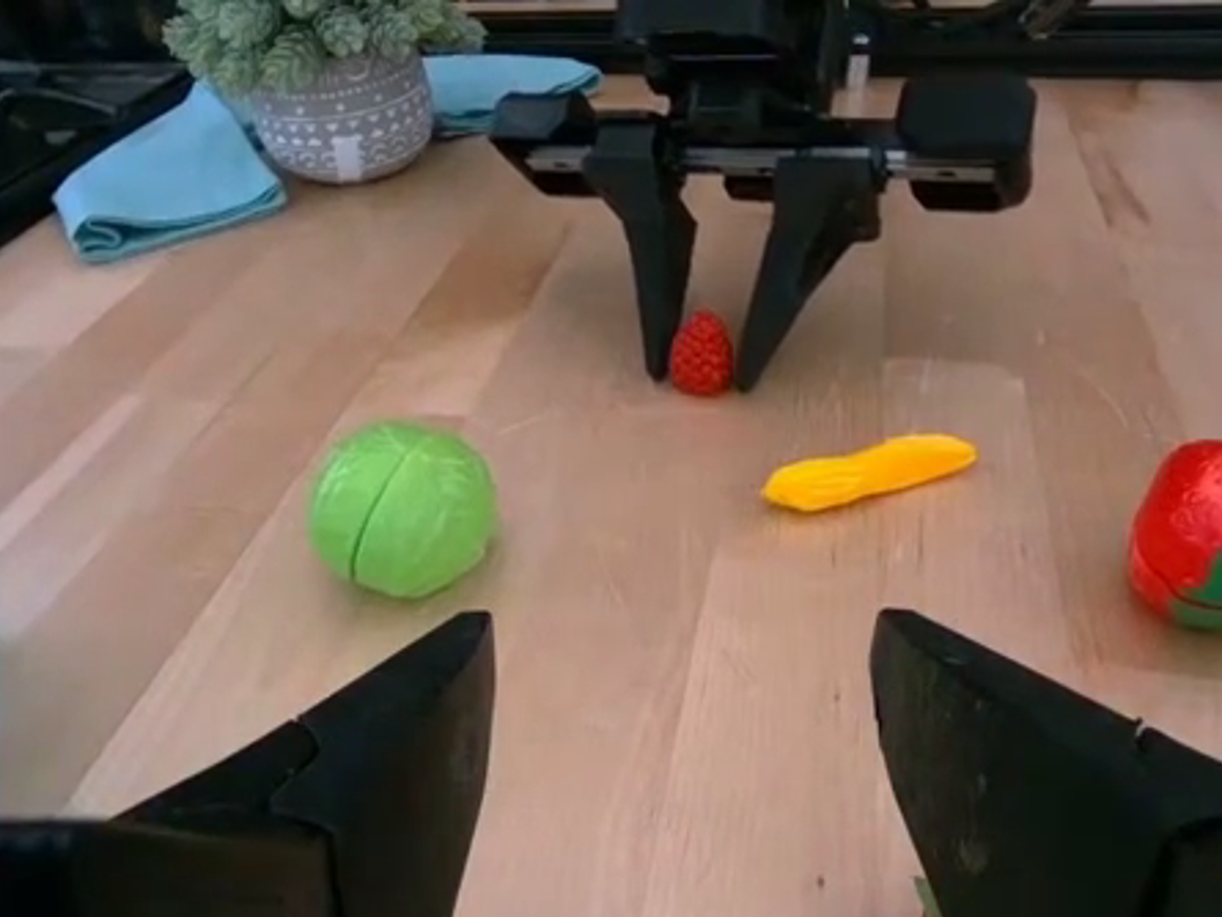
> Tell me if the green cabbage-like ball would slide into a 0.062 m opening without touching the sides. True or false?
true
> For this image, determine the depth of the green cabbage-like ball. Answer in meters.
0.230
